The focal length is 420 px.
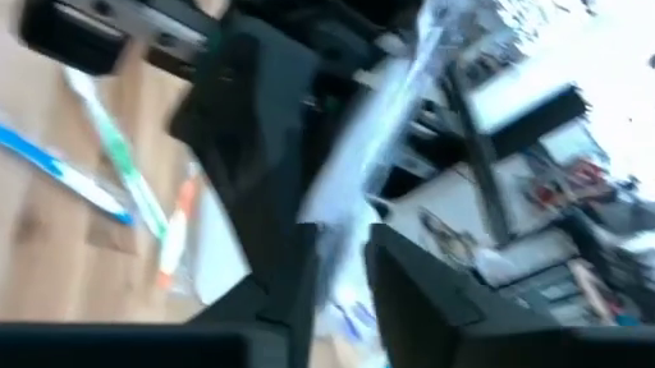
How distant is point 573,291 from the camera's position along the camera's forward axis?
9.416 ft

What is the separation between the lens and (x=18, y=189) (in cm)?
26.2

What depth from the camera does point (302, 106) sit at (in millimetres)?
133

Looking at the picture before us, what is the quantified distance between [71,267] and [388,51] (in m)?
0.244

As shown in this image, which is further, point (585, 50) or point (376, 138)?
point (585, 50)

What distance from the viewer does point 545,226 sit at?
3203mm

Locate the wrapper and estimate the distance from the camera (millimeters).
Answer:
[388,104], 116 millimeters

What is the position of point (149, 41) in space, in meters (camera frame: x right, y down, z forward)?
(-0.059, -0.047, 0.132)

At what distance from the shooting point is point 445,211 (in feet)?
11.570

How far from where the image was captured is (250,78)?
0.126m

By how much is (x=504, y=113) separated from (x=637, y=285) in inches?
72.22

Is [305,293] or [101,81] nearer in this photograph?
[305,293]

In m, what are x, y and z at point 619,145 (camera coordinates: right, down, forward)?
(2.589, -0.349, 3.812)

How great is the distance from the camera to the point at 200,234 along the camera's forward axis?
36.1 cm

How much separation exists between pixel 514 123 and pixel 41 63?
4.228 m

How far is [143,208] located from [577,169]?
404.1 centimetres

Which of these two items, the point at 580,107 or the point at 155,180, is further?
the point at 580,107

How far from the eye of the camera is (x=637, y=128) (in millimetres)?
3761
